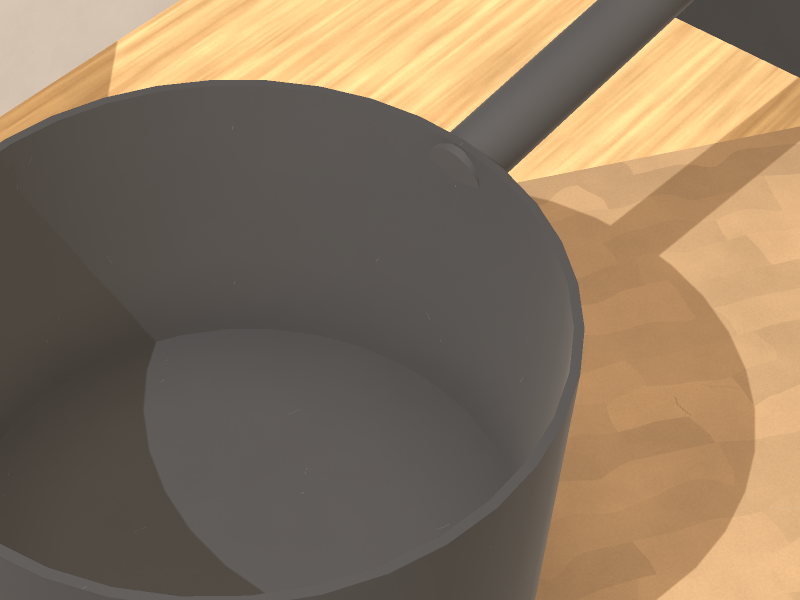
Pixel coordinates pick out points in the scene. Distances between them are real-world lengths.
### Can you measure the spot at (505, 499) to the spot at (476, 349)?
14.5 cm

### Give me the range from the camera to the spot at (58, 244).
57.7 cm

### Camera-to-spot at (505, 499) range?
45.0 cm

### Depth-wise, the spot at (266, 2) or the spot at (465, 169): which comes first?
the spot at (465, 169)

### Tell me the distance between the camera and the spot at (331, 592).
42.9 cm

